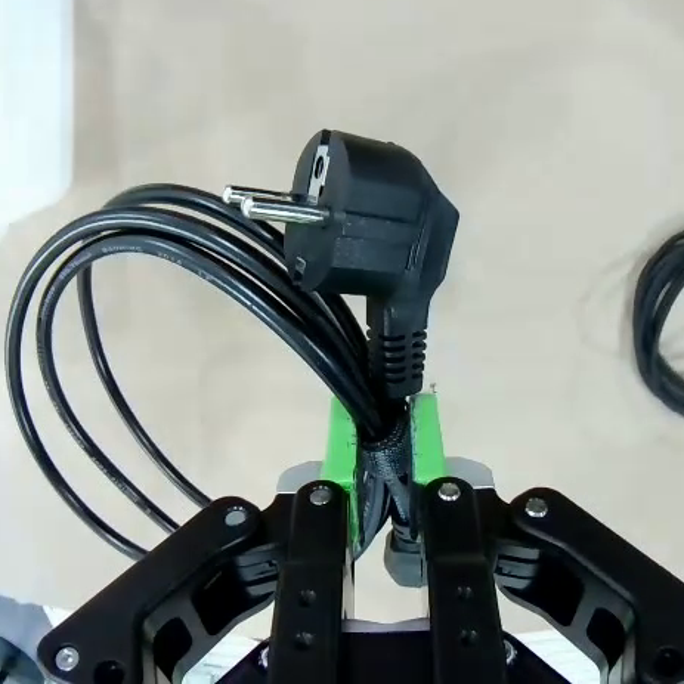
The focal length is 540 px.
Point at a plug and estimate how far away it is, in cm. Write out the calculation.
Location: (368, 222)
Edges: (321, 291), (440, 195)
Size in pixels = √((440 − 321)² + (291 − 195)²) = 153 px
Actual size ≈ 3.8 cm
Distance = focal length × actual size ÷ size in pixels = 540 × 3.8 ÷ 153 = 13.4 cm
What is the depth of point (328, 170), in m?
0.124
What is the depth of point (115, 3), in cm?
25.4
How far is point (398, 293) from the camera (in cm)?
13.3
